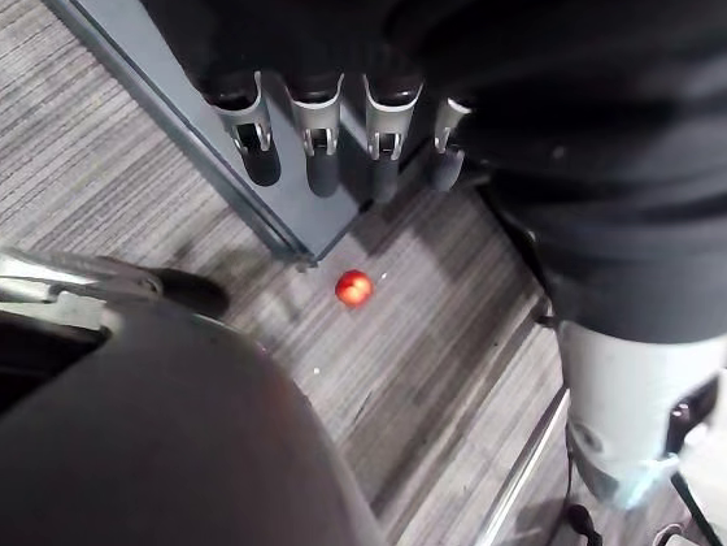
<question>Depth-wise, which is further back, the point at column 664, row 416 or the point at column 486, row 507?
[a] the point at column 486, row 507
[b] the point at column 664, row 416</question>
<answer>a</answer>
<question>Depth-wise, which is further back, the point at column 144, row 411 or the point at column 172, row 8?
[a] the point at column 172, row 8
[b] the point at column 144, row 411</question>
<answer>b</answer>
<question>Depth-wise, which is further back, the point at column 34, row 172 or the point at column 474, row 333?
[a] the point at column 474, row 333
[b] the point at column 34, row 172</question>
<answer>a</answer>
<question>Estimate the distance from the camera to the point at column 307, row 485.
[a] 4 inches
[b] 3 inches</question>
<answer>a</answer>
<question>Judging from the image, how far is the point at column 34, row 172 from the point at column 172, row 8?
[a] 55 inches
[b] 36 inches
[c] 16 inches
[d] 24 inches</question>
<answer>d</answer>
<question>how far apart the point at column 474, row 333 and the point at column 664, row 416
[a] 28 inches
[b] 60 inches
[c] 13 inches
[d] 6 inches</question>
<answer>a</answer>
